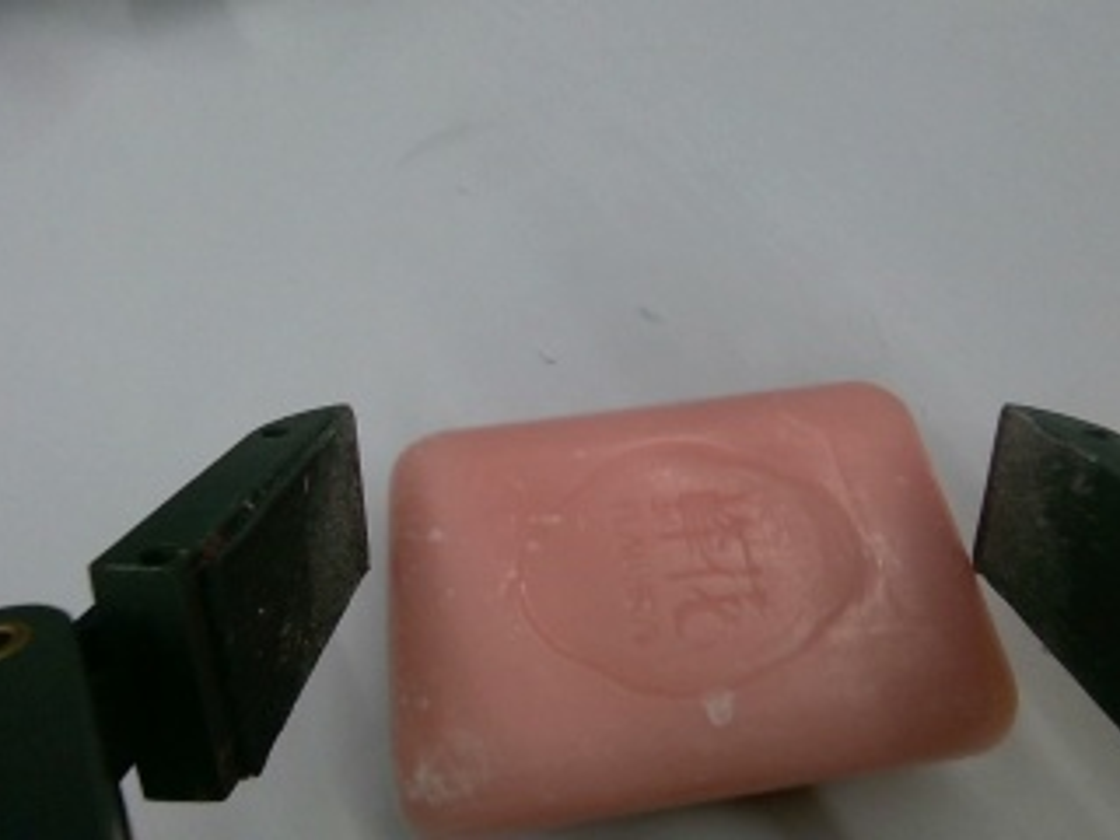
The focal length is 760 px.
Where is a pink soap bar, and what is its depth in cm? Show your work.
Location: (694, 631)
Edges: (665, 406), (713, 795)
Span in pixels = √((713 − 665)² + (795 − 406)²) = 392 px
Actual span ≈ 5.1 cm
Depth = focal length × actual span / span in pixels = 760 × 5.1 / 392 = 9.9 cm
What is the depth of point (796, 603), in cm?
9.7
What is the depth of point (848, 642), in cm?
9.4
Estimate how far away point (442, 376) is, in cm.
14.8
